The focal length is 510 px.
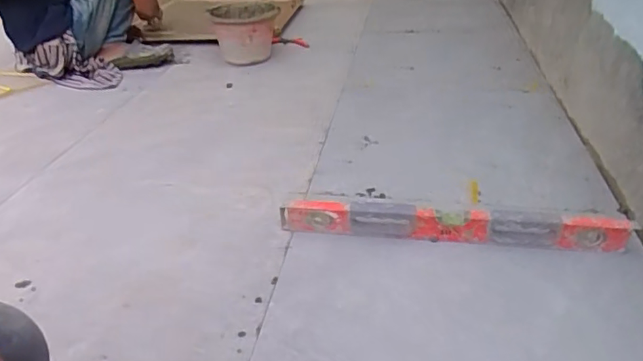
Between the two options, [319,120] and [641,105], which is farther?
[319,120]

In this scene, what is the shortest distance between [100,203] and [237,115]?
45.7 centimetres

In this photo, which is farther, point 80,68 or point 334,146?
point 80,68

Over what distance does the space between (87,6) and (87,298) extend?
0.96 metres

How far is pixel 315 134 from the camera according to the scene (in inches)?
49.77

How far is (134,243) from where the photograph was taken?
0.92 m

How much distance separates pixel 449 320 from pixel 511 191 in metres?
0.40

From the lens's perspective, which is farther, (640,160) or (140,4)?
(140,4)

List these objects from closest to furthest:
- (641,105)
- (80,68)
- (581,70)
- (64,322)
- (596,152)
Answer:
1. (64,322)
2. (641,105)
3. (596,152)
4. (581,70)
5. (80,68)

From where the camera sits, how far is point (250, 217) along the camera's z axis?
3.203 ft

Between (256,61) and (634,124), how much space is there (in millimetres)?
1136

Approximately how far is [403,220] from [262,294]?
27.4cm

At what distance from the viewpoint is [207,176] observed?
1119 mm

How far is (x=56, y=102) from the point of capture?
1.37 meters

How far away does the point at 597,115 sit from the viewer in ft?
3.98

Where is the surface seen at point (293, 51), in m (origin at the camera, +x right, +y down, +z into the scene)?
(-0.104, -0.480, 1.906)

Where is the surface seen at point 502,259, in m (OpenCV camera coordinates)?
(0.299, 0.131, 0.841)

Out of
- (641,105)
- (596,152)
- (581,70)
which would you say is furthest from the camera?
(581,70)

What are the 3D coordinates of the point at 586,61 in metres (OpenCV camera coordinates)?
(0.653, -0.293, 1.260)

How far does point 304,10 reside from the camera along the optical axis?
7.558ft

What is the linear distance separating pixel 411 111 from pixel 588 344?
783 millimetres

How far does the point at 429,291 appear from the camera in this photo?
784 millimetres

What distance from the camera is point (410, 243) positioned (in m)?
0.90
